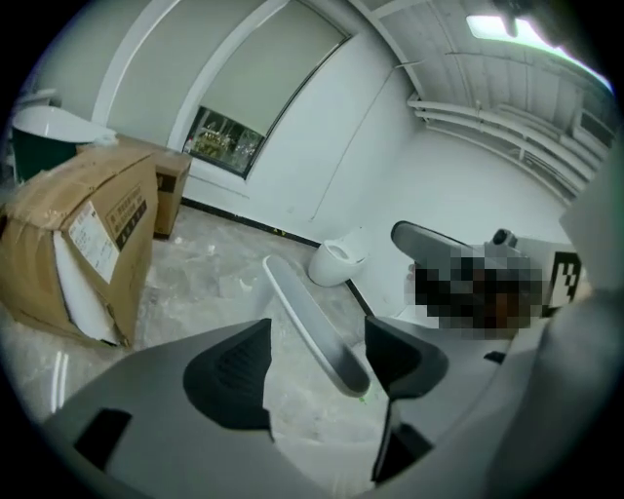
- Can you tell how far the spot at (422, 223) is from the camera?
A) 72 cm
B) 144 cm
- B) 144 cm
- In terms of distance to the camera, which is greater: the spot at (390, 247) or the spot at (316, 384)?
A) the spot at (316, 384)
B) the spot at (390, 247)
- B) the spot at (390, 247)
- From this vantage point, how far off is the spot at (357, 289)?
A) 182 cm
B) 585 cm
C) 326 cm
- A) 182 cm
- Is the spot at (244, 253) nearer than 300 cm to the camera or not?
A) Yes
B) No
- A) Yes
- How much distance separates the camera from the spot at (308, 209)?
A) 291 cm
B) 183 cm
- B) 183 cm
- Estimate the distance between the camera and the spot at (375, 309).
A) 162 cm
B) 259 cm
- A) 162 cm
- In the actual world, the spot at (308, 209) is how far from the spot at (316, 384)?
A) 80 cm
B) 175 cm
C) 384 cm
- B) 175 cm
